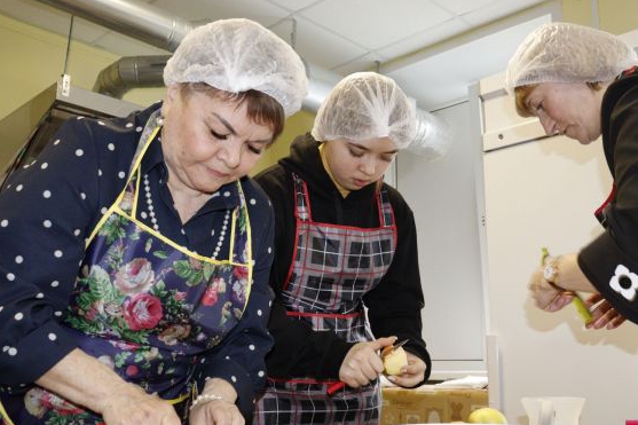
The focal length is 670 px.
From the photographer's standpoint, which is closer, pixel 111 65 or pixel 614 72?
pixel 614 72

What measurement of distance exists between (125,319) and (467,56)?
342cm

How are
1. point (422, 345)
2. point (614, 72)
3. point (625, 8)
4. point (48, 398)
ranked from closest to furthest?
point (48, 398) → point (614, 72) → point (422, 345) → point (625, 8)

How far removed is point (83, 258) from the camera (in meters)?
1.12

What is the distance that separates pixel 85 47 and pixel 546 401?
3988 mm

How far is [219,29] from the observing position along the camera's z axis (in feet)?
4.51

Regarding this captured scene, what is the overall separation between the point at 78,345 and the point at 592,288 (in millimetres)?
885

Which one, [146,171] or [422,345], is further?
[422,345]

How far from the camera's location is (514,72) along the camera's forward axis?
1604 mm

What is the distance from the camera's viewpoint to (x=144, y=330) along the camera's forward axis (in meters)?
1.18

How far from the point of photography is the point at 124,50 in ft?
14.7

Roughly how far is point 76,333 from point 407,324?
102 centimetres

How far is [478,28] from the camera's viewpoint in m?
3.96

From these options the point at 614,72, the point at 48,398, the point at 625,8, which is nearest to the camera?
the point at 48,398

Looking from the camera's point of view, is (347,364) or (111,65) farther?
(111,65)

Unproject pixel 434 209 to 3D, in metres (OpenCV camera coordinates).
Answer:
(0.79, -0.02, 4.55)

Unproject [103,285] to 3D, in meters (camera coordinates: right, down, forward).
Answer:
(-0.36, 0.12, 1.15)

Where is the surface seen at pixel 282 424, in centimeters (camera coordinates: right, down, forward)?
(-9, 54, 169)

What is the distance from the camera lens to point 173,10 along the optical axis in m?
3.89

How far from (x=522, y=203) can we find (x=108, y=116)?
2.06 metres

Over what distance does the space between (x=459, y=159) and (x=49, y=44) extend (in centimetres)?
268

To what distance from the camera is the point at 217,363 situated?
1286 mm

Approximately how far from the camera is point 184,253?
1.21 meters
